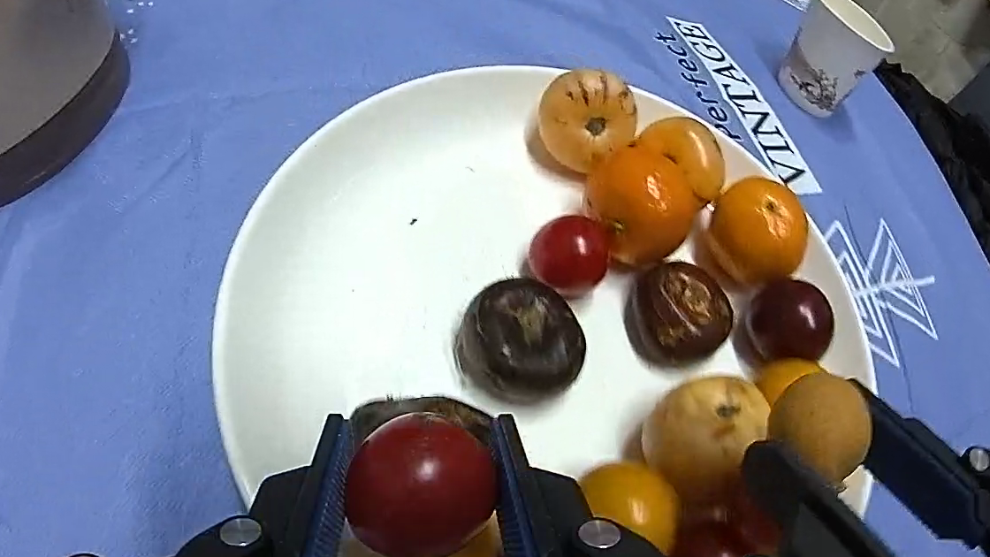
From the viewpoint of this photo, the red tomato located at (421, 483) is 99 mm away.
When the dark fruit located at (519, 334) and the plate are compared by distance to the camera, the closer is the dark fruit.
The width of the dark fruit located at (519, 334) is 42 mm.
The cup appears at a camera distance of 257 mm.
